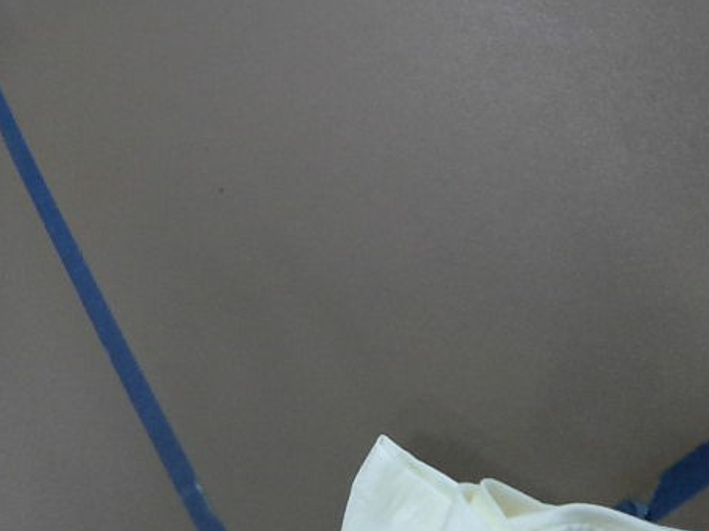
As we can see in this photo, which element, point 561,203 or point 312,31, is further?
point 312,31

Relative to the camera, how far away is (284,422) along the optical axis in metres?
0.26

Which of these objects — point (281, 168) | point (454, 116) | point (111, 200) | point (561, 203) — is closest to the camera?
point (561, 203)

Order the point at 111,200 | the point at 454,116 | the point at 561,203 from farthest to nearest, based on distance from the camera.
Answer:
the point at 111,200
the point at 454,116
the point at 561,203

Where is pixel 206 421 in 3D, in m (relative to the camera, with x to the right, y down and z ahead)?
(-0.056, 0.059, 0.277)

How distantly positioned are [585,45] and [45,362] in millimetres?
253

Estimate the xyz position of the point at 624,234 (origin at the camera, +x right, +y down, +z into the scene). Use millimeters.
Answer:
(87, -10, 230)

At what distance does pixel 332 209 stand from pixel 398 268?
0.121ft

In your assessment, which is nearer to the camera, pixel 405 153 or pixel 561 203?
pixel 561 203

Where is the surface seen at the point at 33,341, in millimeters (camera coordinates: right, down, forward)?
(-140, 33, 321)

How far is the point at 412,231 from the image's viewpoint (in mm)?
261

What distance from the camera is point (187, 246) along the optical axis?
30.0 centimetres

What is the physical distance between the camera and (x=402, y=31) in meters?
0.28

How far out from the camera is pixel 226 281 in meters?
0.29

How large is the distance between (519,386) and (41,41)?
29.0 cm

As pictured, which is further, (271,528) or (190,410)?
(190,410)

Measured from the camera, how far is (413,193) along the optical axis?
264 mm

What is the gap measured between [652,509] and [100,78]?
29.2cm

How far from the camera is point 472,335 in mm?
243

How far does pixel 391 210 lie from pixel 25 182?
0.19m

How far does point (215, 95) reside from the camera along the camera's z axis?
0.31 m

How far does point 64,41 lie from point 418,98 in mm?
192

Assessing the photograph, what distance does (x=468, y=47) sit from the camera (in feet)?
0.88
